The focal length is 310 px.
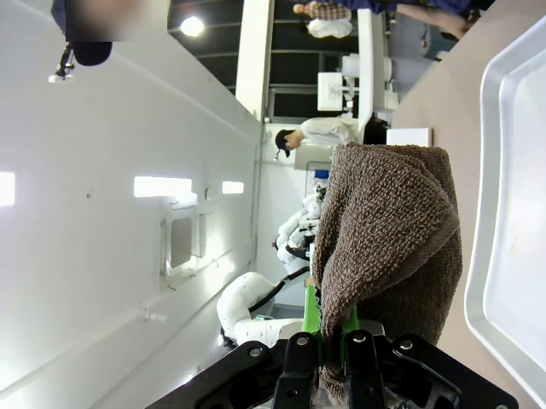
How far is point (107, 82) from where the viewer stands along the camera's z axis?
2002 millimetres

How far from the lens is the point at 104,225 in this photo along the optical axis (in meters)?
2.107

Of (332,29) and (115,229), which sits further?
(332,29)

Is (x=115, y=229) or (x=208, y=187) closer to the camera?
(x=115, y=229)

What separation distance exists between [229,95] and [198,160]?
148.0 cm

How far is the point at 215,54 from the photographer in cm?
546.5

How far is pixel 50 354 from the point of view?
1.506 metres

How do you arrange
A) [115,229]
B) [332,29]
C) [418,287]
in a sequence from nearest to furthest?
[418,287] < [115,229] < [332,29]

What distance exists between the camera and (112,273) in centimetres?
218.6

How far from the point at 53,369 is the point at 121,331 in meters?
0.774

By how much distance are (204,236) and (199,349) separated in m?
1.460

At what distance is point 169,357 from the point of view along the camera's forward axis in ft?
9.661

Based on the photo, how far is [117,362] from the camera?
2.147 metres

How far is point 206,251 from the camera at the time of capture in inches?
152.64

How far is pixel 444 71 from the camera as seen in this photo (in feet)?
1.691

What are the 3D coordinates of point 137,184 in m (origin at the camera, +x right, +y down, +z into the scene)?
(-1.118, -0.252, 2.505)

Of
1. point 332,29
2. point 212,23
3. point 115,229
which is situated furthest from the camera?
point 212,23

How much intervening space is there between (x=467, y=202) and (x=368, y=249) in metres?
0.434

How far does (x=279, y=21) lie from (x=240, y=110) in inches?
92.04

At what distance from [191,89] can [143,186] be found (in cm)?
139.0

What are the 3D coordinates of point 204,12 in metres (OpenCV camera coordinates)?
(-1.305, -4.112, 5.343)

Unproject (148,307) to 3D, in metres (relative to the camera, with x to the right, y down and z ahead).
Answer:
(-1.106, 0.864, 2.656)

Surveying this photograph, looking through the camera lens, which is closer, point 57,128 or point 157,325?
point 57,128
